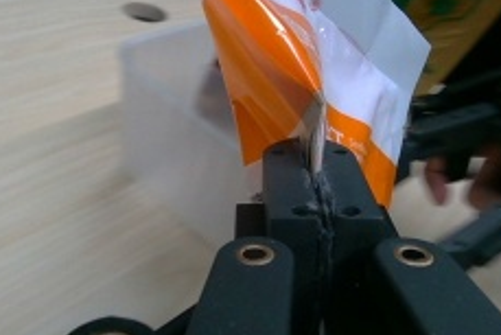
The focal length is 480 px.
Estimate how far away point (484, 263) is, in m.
0.20
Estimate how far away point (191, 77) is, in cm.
36.6
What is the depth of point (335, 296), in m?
0.08
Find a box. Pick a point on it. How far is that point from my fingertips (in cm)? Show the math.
Where the fingertips would meet: pixel (303, 180), depth ≈ 11.4 cm
Box: pixel (180, 156), depth ≈ 27.6 cm
Ahead = object depth − fingertip depth = 27.6 − 11.4 = 16.2 cm
Right of the fingertips ≈ -5.7 cm
Down from the fingertips ≈ -0.3 cm
Total distance = √(ahead² + right² + down²) = √(16.2² + (-5.7)² + (-0.3)²) = 17.2 cm
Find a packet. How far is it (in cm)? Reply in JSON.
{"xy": [303, 77], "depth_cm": 11.5}
